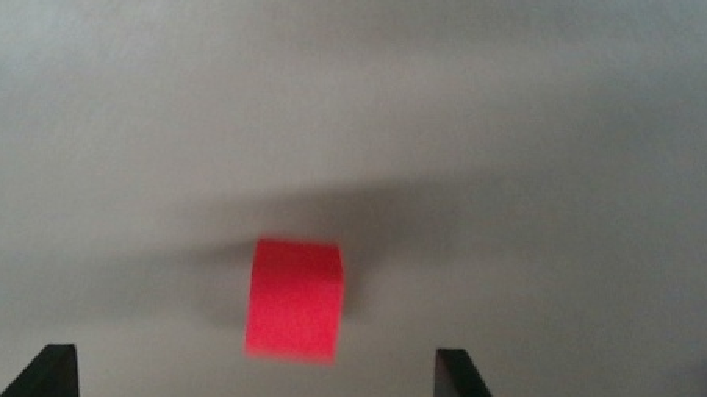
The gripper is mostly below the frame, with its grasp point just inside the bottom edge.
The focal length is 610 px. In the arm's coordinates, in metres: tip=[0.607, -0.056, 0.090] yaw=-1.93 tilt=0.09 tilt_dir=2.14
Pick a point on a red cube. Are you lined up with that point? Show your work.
Red cube: at (296, 289)
Going straight down, the gripper lands at: (273, 311)
Offset right in the image ≈ 0.008 m
Offset up in the image ≈ 0.007 m
Image right, in the arm's axes = (cos(yaw), sin(yaw)) = (cos(-1.93), sin(-1.93)) = (-0.352, -0.936)
Image up, in the arm's axes = (-sin(yaw), cos(yaw)) = (0.936, -0.352)
Move = offset right × image right + offset up × image up = 0.008 × (-0.352, -0.936) + 0.007 × (0.936, -0.352) = (0.004, -0.010) m
New position = tip + move = (0.607, -0.056) + (0.004, -0.010) = (0.611, -0.066) m
Length of the move = √(0.004² + (-0.010)²) = 0.011 m
Lined up (within 0.02 m)? 0.011 < 0.02, so yes
